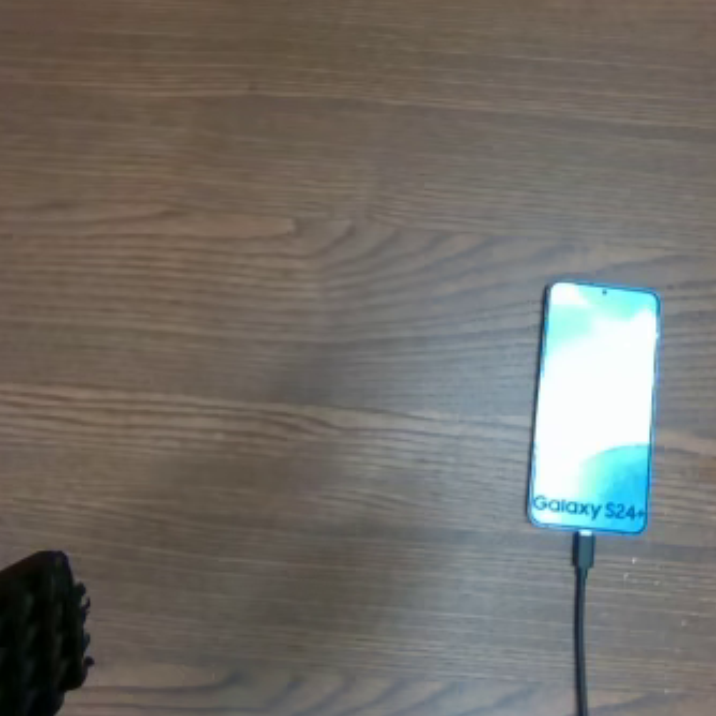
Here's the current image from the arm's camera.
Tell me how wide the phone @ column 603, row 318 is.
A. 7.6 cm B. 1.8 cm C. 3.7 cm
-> A
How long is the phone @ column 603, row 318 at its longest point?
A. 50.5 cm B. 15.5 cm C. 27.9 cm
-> B
